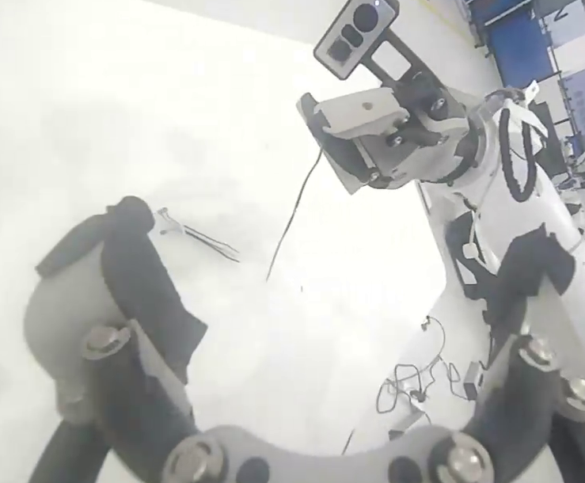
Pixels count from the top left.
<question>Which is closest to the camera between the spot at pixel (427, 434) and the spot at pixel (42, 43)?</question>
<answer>The spot at pixel (427, 434)</answer>
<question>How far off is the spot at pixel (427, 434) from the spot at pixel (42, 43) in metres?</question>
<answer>0.42 m</answer>
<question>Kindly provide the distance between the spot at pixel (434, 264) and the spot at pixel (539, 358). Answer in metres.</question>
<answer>0.81 m</answer>
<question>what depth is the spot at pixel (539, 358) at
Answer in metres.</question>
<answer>0.07 m</answer>
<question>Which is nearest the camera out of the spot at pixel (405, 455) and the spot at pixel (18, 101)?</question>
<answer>The spot at pixel (405, 455)</answer>
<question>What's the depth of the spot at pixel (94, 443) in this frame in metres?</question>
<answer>0.08 m</answer>
